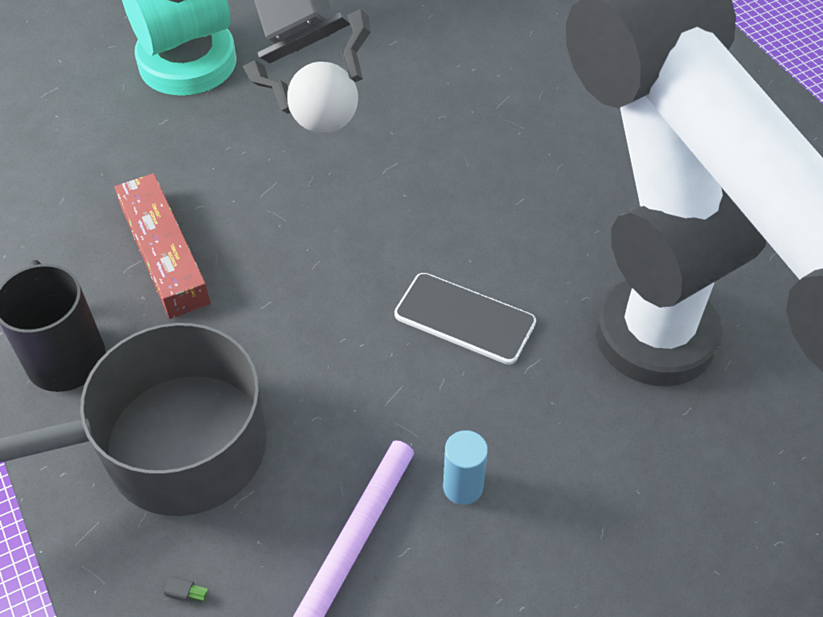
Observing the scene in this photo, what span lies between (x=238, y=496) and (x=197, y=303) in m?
0.243

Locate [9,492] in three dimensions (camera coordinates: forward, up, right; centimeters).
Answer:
(205.8, -36.0, -78.9)

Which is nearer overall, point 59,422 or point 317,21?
point 317,21

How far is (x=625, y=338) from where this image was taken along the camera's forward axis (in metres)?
1.124

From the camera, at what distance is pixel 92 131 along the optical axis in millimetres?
1361

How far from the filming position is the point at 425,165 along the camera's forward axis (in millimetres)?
1325

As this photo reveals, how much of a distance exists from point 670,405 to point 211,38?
2.545 feet

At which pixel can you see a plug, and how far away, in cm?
[185,590], 97.9 cm

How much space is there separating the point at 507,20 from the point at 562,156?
0.276m

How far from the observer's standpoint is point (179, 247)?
3.916 ft

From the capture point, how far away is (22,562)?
1.971 metres

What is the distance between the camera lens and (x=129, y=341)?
1.053 meters

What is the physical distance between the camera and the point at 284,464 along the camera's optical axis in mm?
1072

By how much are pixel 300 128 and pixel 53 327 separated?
0.461 m

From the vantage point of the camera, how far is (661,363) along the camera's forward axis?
1.105 metres

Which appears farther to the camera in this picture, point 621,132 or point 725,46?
point 621,132

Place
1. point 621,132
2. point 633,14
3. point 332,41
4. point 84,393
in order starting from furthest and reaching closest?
point 332,41, point 621,132, point 84,393, point 633,14

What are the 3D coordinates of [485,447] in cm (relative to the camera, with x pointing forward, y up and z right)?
(99.5, -13.2, 7.1)

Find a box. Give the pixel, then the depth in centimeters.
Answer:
(162, 246), 119.4 centimeters
